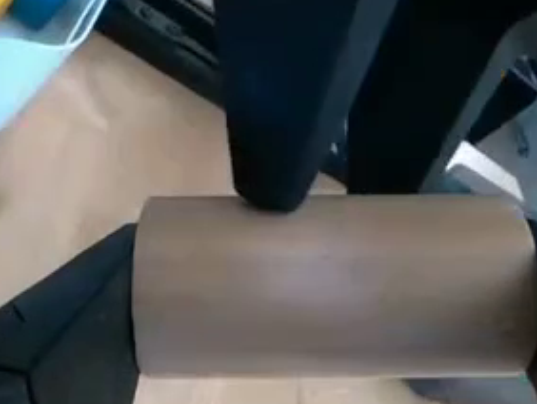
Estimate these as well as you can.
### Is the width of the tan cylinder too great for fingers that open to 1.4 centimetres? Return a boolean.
true

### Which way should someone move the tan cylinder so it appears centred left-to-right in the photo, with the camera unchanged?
left

